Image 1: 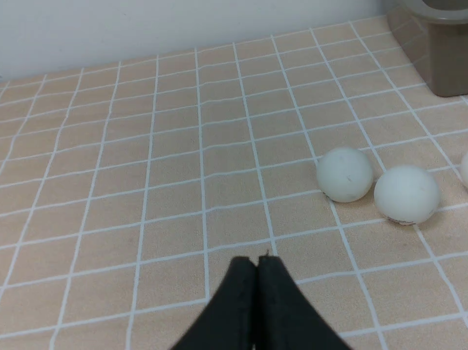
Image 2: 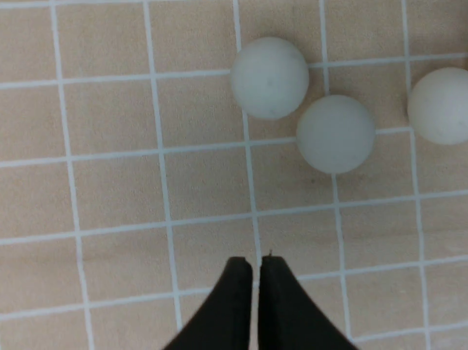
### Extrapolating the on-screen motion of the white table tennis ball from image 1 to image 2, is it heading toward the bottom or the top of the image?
the top

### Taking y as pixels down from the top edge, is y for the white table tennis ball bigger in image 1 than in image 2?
yes

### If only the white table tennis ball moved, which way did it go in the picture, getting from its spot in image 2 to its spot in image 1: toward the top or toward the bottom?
toward the bottom

